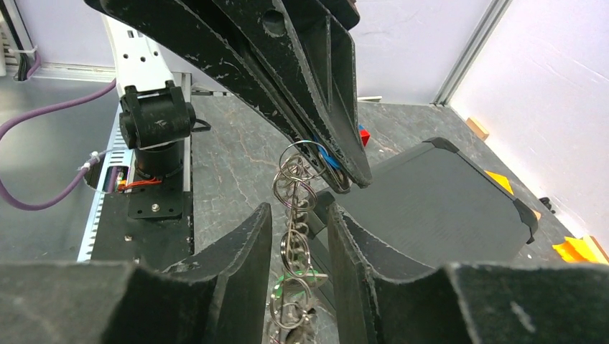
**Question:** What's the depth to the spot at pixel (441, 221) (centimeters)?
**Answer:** 40.4 centimeters.

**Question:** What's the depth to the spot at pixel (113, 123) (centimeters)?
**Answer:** 54.2 centimeters.

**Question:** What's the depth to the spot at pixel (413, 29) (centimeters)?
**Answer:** 76.3 centimeters.

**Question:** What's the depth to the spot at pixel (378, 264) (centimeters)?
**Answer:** 7.6 centimeters.

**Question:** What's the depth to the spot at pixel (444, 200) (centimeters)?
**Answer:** 43.3 centimeters.

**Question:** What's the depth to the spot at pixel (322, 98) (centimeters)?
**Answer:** 13.5 centimeters.

